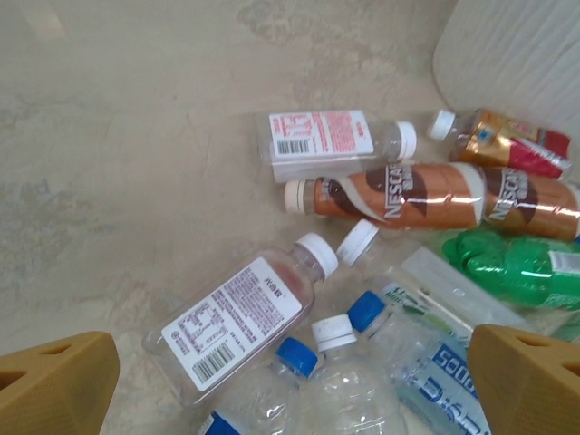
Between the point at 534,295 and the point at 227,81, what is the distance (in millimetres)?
368

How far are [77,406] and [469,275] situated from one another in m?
0.29

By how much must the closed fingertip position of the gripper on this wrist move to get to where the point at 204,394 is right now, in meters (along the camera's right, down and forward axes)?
(-0.057, 0.089, 0.147)

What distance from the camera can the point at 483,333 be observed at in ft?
0.28

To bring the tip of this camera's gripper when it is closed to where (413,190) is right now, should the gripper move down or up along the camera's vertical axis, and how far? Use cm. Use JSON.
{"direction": "up", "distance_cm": 5.4}

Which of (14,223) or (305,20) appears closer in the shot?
(14,223)

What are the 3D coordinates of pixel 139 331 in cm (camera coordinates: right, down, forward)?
(-12.1, 9.5, 28.8)

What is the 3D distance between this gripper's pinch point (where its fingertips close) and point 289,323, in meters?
0.18

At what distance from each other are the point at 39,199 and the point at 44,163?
4.0 centimetres

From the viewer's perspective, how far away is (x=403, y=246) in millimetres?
282

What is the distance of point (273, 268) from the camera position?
277mm

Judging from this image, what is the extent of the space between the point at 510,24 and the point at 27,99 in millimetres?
478

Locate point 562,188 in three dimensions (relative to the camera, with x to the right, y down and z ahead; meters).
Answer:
(0.244, -0.024, 0.309)

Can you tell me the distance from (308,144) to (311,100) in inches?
4.18

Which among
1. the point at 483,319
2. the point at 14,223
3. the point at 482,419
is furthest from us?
the point at 14,223

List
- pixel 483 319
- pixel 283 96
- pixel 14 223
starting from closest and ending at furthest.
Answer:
pixel 483 319, pixel 14 223, pixel 283 96

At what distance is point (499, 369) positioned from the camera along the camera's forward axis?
0.08 m

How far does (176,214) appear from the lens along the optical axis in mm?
333

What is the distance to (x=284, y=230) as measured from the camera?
336 mm

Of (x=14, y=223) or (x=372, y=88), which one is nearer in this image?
(x=14, y=223)

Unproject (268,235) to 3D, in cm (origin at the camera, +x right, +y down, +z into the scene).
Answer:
(-1.7, 1.9, 33.3)

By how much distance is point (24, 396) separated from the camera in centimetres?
6.5

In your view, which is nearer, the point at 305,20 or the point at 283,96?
the point at 283,96

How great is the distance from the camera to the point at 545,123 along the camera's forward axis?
0.35 m

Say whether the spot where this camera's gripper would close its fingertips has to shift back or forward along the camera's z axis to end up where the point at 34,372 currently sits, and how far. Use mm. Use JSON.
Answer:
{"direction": "back", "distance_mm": 23}

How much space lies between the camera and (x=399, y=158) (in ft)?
1.15

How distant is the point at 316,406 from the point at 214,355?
0.09 m
